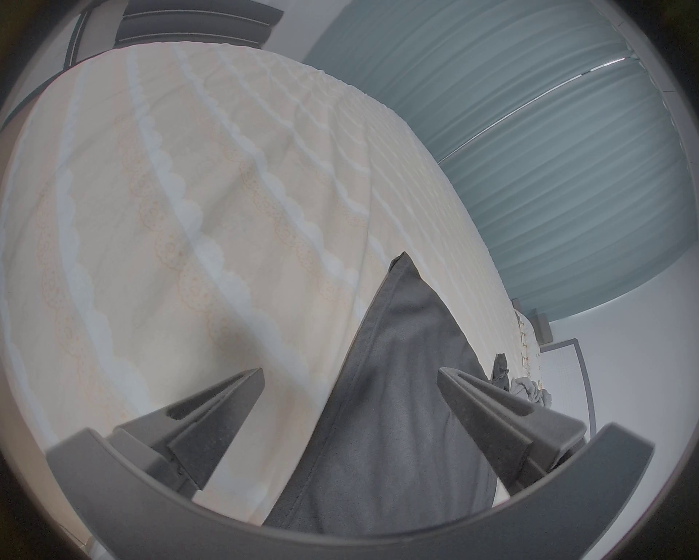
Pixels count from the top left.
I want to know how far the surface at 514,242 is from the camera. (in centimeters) 114.6
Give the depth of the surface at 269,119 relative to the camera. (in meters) 0.169
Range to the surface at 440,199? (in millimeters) 544
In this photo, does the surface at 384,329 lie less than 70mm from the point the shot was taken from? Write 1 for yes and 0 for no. 0
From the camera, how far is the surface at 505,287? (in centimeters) 135.1
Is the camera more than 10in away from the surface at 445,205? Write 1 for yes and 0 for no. 1
